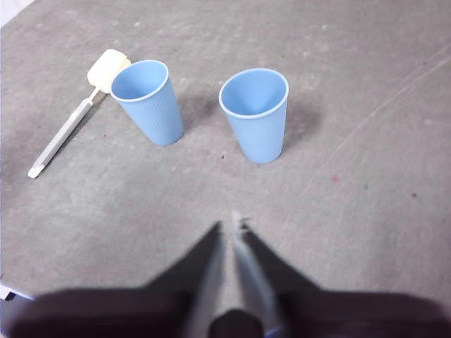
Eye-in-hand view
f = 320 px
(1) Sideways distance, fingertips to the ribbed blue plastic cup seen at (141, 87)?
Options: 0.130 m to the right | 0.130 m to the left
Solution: 0.130 m to the left
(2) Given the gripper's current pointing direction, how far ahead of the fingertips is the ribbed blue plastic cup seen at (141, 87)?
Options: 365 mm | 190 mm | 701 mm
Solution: 365 mm
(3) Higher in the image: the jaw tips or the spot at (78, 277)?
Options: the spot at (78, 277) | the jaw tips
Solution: the jaw tips
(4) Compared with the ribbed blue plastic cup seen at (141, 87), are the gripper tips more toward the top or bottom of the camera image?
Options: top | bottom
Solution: bottom
